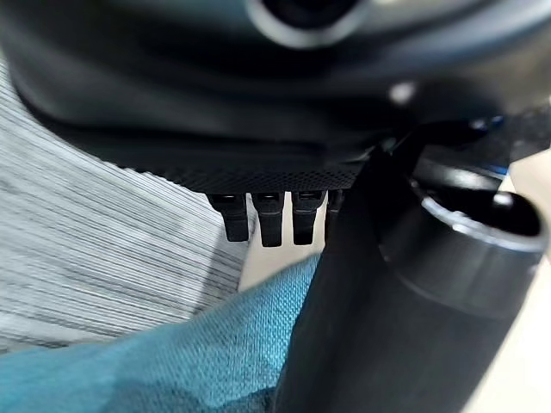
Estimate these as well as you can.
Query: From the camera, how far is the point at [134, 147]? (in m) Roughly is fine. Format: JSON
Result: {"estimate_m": 0.06}
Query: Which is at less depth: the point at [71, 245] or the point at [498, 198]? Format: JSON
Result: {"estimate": "point at [498, 198]"}
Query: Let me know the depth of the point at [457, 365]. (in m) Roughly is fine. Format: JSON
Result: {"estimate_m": 0.06}
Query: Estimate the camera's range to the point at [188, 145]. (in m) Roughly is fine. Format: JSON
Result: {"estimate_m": 0.06}
